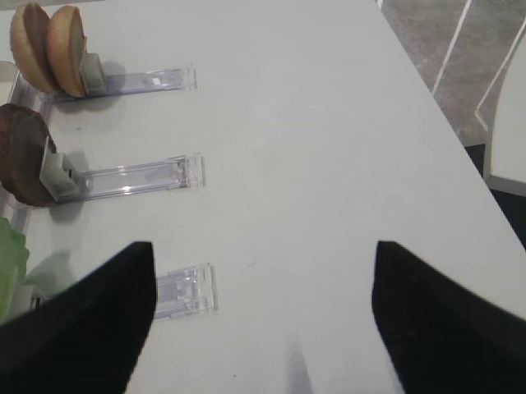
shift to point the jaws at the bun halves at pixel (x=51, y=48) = 21.3 cm to the left / 4.6 cm up
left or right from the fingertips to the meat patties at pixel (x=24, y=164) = left
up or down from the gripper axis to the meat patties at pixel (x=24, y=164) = down
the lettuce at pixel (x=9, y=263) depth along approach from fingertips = 13.3 cm
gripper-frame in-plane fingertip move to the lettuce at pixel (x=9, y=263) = 17.3 cm to the left / 8.3 cm down
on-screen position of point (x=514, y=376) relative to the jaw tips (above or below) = below
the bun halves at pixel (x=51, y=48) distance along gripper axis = 32.6 cm
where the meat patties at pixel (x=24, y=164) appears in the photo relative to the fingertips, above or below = above
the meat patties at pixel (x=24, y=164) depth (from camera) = 32.9 cm
